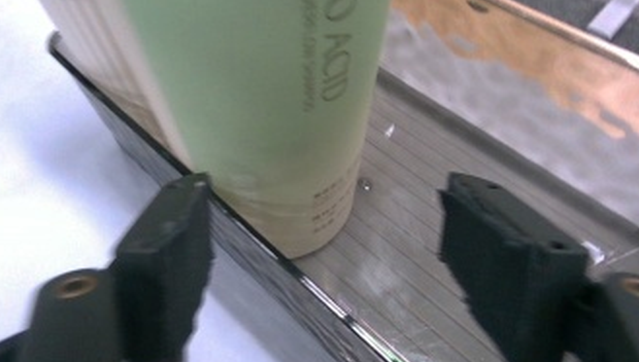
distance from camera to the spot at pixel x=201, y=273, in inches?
3.4 in
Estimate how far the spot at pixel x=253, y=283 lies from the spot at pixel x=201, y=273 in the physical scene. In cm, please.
12.0 cm
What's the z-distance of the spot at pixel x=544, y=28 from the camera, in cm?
18.4 cm
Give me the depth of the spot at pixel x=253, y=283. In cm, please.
20.2 cm
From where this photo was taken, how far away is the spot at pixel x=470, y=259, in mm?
91 mm
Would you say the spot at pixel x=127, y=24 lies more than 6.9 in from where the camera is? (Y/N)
N
